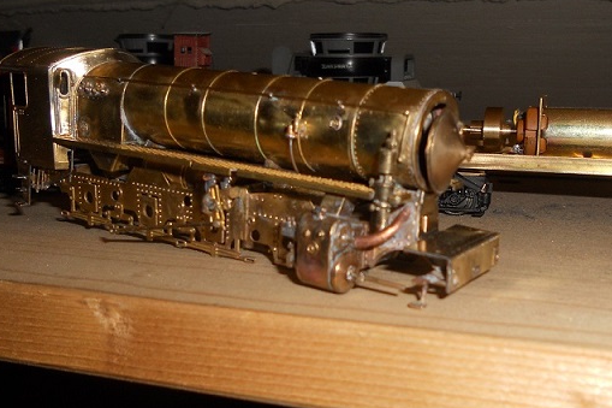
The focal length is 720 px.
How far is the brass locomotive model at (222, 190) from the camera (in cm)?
19.1
